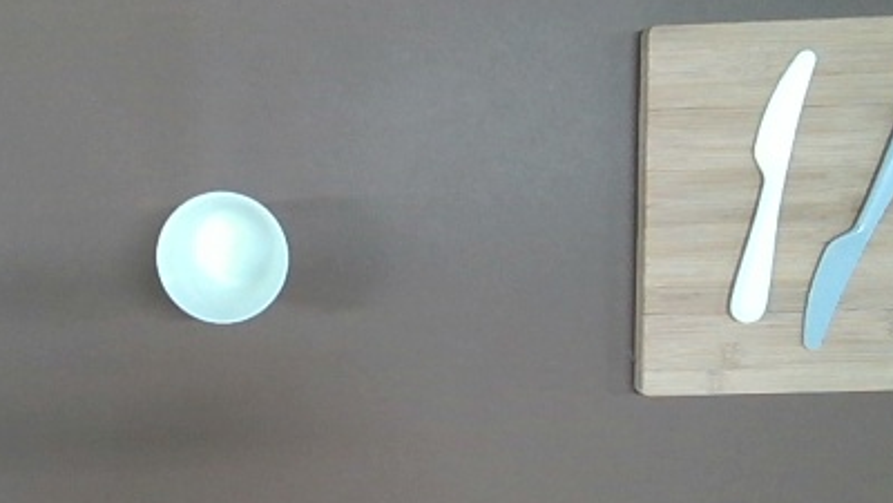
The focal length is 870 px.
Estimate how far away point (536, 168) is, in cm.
56.4
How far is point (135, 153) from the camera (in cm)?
57.2
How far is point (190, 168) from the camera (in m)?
0.573
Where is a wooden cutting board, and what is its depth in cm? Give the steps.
Position in the image: (829, 204)
Endpoints: (830, 19), (830, 390)
Size in pixels = 390 − 19 = 371 px
Real size ≈ 23.7 cm
Distance = focal length × real size / size in pixels = 870 × 23.7 / 371 = 55.6 cm
